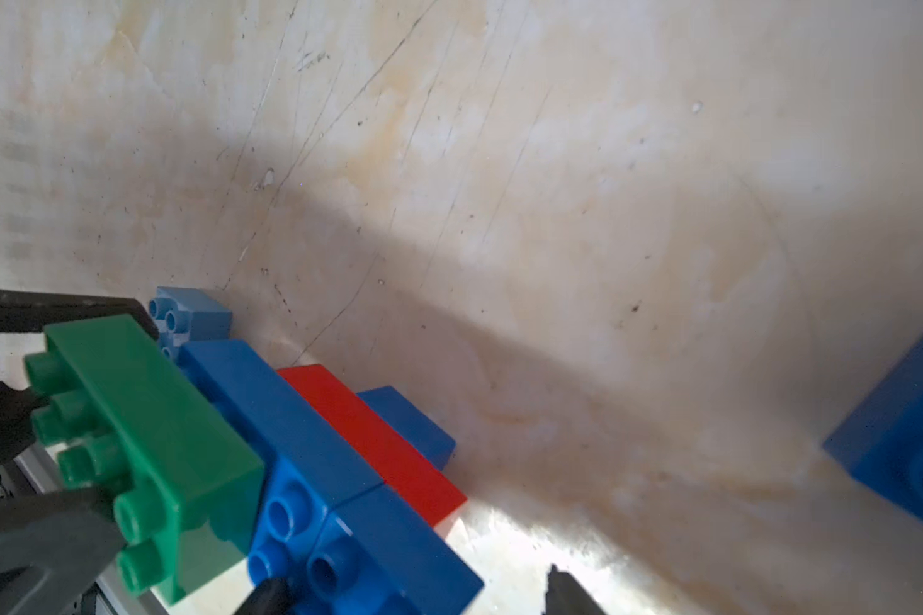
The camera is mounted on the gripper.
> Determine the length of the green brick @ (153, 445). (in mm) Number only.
69
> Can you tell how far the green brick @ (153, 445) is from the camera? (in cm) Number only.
8.8
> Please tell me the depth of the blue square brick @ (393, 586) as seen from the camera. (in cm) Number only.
8.3
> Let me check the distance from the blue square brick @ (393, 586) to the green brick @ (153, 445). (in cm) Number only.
5.6
